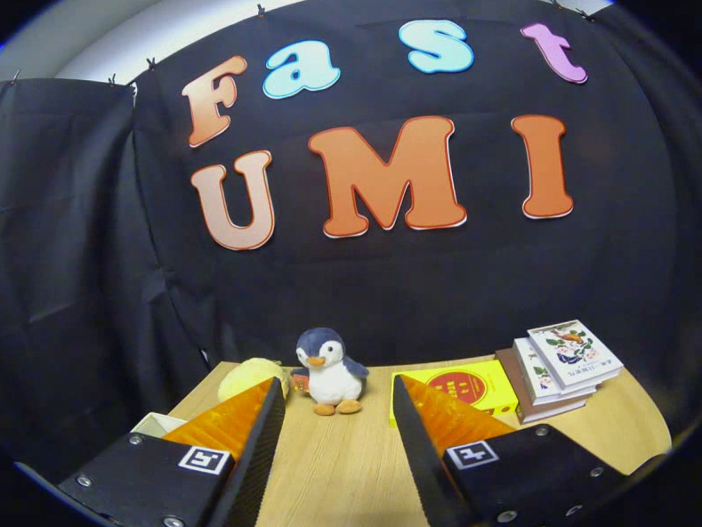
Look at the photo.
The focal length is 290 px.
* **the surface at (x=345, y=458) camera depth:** 415 mm
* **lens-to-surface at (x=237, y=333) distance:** 1000 mm
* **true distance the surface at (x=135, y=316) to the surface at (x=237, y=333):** 404 mm
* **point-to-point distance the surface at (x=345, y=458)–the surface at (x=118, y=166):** 1305 mm
